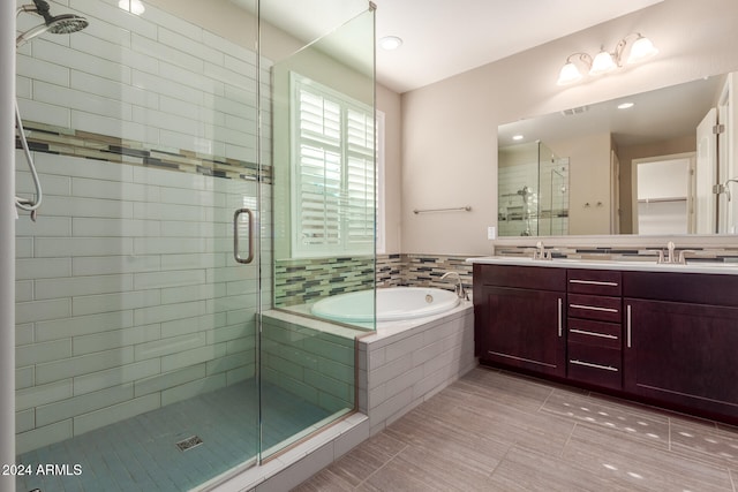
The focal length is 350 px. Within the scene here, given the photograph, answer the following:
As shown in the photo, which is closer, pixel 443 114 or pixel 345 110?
pixel 345 110

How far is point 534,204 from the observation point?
2893mm

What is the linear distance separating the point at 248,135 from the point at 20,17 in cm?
103

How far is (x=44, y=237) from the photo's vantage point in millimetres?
1565

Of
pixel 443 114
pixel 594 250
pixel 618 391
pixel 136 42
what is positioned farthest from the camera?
pixel 443 114

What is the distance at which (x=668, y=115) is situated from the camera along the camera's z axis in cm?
235

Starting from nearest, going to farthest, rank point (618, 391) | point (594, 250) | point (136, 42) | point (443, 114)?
1. point (136, 42)
2. point (618, 391)
3. point (594, 250)
4. point (443, 114)

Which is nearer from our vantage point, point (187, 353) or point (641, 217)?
point (187, 353)

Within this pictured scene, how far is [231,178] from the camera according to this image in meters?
2.13

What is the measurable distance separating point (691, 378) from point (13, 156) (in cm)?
286

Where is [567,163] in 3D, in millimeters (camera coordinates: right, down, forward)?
(1539, -643, 2725)

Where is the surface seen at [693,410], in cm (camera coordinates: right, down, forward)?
(182, 92, 197)

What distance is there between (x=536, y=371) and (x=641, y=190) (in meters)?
1.44

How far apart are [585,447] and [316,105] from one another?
8.15 feet

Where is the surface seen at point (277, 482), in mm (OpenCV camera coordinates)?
(-364, 938, 1397)

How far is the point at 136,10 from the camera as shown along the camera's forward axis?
1809mm

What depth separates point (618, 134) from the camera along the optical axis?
251 centimetres

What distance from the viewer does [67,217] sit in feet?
5.32

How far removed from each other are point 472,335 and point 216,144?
7.35 feet

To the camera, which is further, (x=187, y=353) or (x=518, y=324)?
(x=518, y=324)

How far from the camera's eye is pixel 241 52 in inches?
88.4

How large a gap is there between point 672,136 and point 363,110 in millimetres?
2062

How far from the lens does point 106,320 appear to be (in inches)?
68.2
